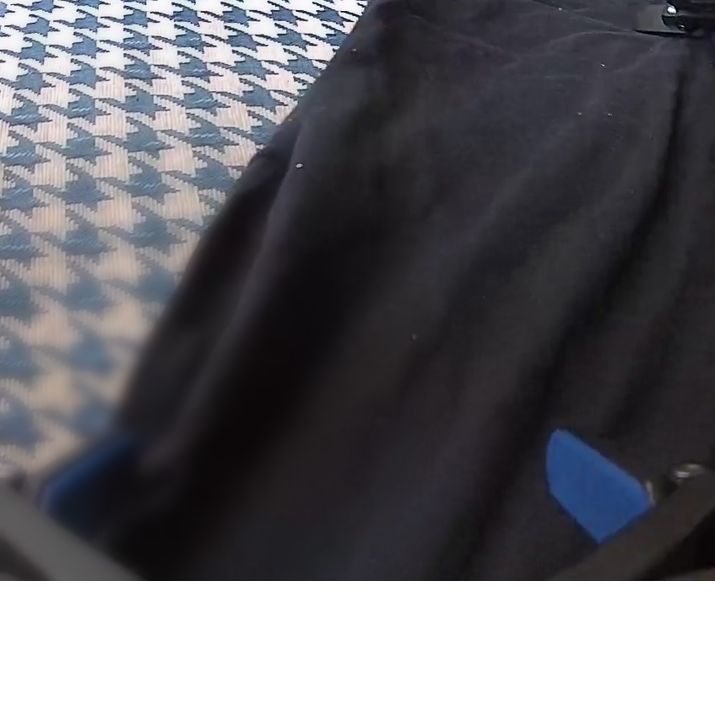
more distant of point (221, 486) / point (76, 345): Point (76, 345).
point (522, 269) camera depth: 19.5 centimeters.
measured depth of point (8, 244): 19.2 centimeters.
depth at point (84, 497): 10.2 centimeters.
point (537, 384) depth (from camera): 17.5 centimeters.
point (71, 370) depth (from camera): 17.5 centimeters.
